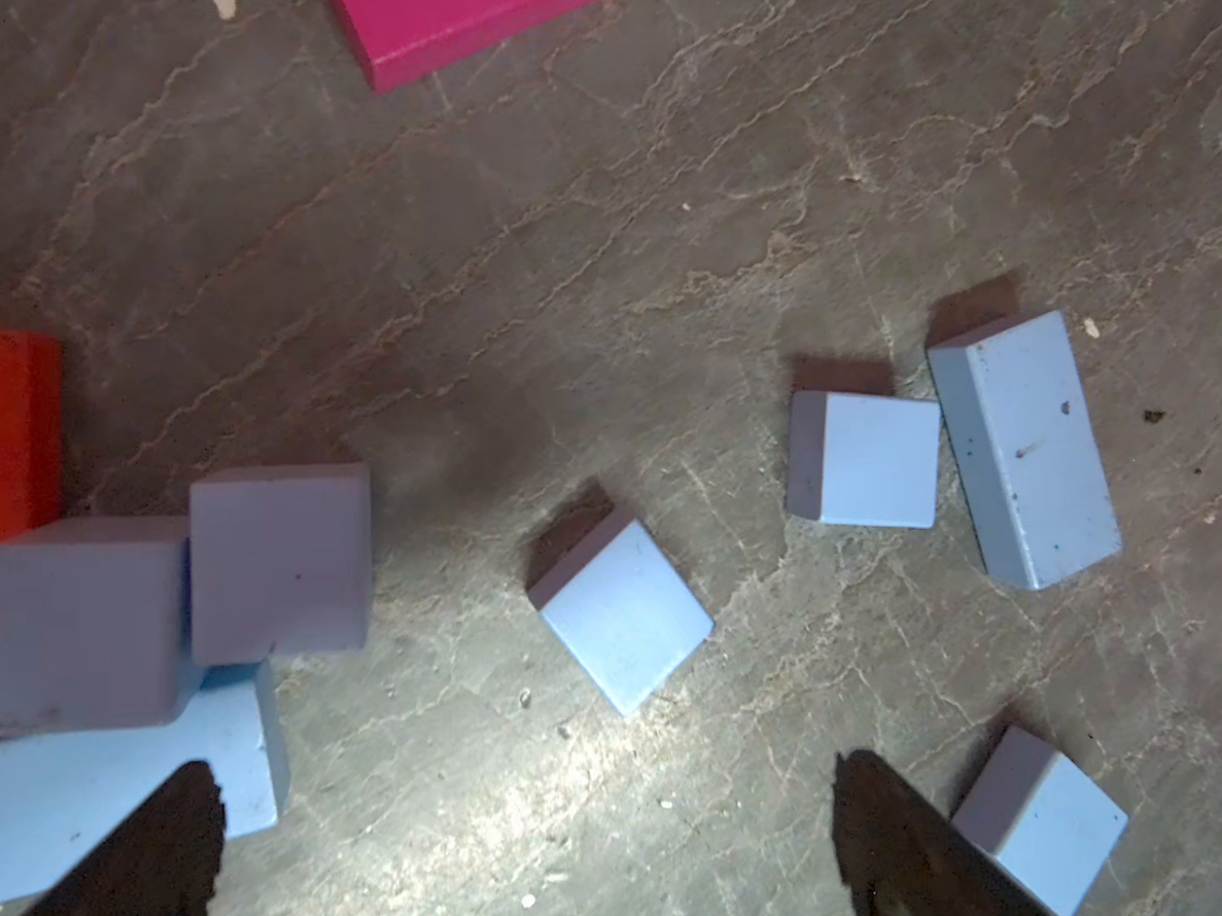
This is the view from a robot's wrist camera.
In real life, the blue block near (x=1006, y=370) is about 62 mm long.
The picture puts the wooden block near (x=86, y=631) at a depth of 118 mm.
